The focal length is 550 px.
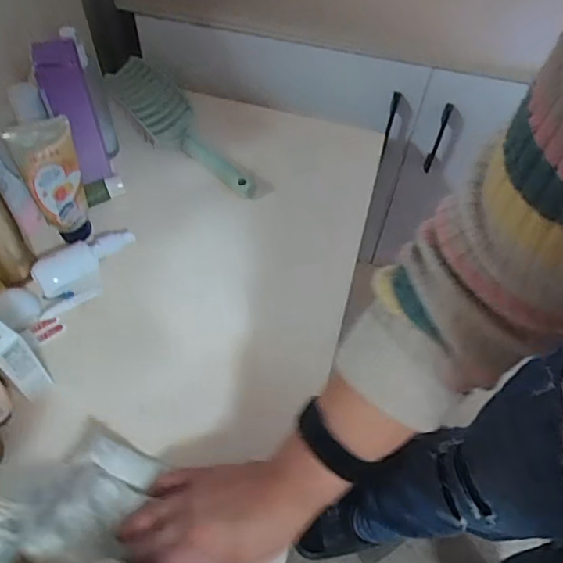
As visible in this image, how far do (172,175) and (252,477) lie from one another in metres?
0.385

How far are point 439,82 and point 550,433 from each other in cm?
42.6

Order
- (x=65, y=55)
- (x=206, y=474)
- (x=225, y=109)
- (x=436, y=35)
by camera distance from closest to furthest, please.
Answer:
(x=206, y=474) → (x=65, y=55) → (x=225, y=109) → (x=436, y=35)

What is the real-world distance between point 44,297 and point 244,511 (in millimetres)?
306

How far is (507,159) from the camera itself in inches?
10.91

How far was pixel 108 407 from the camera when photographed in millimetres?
526

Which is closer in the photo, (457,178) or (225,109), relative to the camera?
(225,109)

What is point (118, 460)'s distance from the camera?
463 mm

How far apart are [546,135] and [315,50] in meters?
0.482

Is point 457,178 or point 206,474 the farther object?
point 457,178

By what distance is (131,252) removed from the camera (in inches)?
25.59

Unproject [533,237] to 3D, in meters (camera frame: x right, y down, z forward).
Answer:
(0.125, -0.022, 0.271)

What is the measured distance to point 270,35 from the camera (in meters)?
0.673

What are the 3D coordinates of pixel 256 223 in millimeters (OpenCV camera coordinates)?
(-33, -75, 709)

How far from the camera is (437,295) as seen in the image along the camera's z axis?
33.2cm

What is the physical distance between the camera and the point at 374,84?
706 millimetres

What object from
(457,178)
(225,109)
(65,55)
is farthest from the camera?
(457,178)

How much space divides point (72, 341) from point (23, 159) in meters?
0.178

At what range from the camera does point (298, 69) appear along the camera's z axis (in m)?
0.694

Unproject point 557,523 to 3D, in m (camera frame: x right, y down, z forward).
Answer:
(0.286, 0.251, 0.568)

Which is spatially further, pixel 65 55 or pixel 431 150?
pixel 431 150

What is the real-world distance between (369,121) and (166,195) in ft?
0.983

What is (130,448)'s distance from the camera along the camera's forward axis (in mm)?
476
